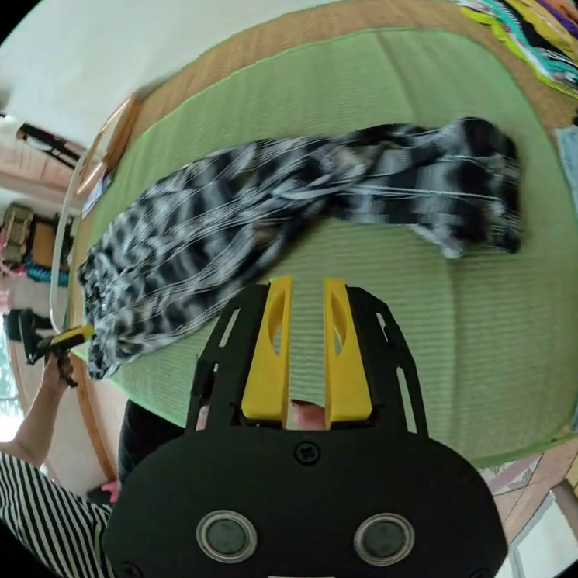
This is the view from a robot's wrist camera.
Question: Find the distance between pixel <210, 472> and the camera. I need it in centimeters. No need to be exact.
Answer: 4 centimeters

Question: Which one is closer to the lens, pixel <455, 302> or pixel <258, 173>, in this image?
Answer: pixel <455, 302>

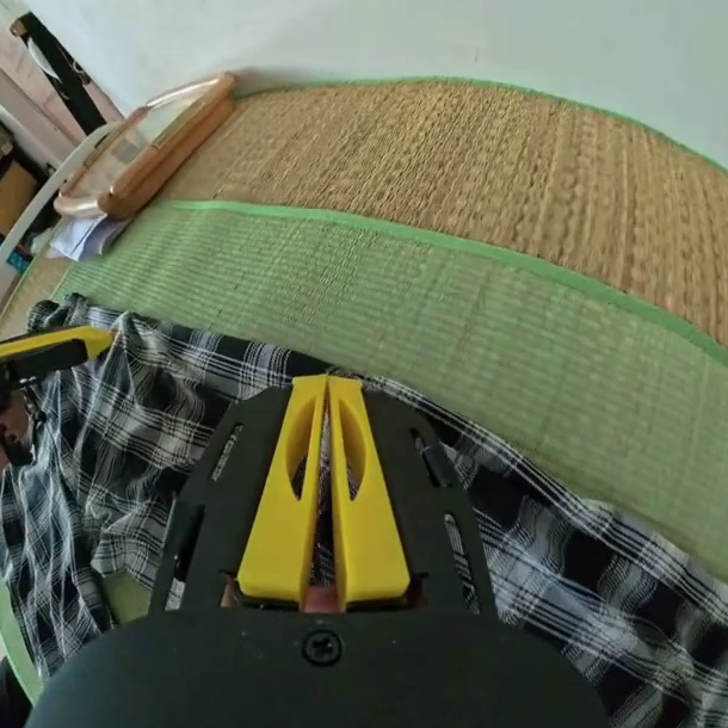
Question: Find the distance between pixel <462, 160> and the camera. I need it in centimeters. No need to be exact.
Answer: 31 centimeters

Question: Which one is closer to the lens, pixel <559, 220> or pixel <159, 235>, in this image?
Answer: pixel <559, 220>

